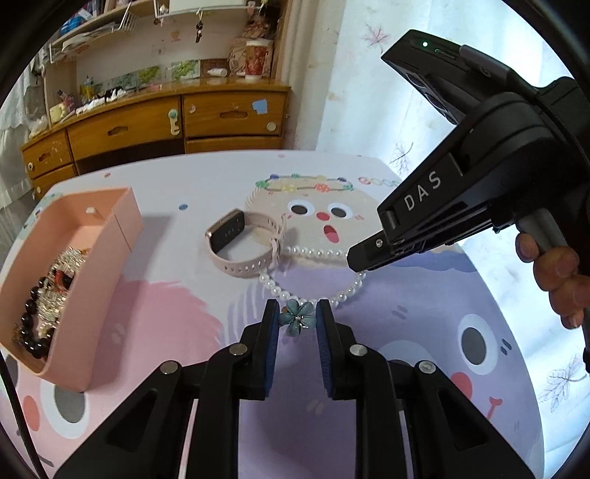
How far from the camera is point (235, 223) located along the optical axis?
19.5 centimetres

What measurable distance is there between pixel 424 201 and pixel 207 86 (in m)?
0.725

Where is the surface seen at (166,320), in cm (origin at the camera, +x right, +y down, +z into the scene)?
(-9.1, 5.0, 13.9)

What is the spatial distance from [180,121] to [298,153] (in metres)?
0.501

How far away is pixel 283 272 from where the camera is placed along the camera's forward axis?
0.183 metres

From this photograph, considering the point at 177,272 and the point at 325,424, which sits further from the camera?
the point at 177,272

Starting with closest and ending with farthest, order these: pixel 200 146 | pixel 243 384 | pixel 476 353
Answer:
pixel 243 384
pixel 476 353
pixel 200 146

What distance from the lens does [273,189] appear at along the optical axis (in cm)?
26.5

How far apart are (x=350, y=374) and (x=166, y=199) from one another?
0.828 feet

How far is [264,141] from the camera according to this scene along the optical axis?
0.706 meters

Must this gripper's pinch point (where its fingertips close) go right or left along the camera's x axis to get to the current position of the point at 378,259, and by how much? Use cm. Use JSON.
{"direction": "right", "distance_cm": 5.2}

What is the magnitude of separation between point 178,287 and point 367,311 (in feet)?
0.487

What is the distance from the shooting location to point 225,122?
2.044 feet

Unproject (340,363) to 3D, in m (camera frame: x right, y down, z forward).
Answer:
(0.017, 0.041, 0.074)

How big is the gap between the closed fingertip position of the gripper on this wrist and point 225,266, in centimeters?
6.9

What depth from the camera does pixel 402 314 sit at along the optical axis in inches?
6.65

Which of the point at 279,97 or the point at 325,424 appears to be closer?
the point at 325,424

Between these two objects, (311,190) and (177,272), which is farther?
(311,190)

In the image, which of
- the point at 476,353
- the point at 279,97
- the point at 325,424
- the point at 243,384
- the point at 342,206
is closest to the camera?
the point at 243,384

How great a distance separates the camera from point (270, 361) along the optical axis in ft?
0.260

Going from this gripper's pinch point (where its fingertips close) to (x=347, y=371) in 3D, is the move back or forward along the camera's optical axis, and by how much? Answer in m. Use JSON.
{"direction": "back", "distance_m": 0.060}

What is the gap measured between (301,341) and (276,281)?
2.02 inches

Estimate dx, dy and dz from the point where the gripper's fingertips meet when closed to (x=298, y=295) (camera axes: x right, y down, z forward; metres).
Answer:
(0.003, 0.000, 0.038)

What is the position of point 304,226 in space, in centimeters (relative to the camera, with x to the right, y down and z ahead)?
(1.0, -2.3, 22.4)

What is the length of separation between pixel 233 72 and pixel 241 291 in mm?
1071

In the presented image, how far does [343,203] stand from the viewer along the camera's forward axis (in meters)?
0.264

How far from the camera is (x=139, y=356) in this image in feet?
0.380
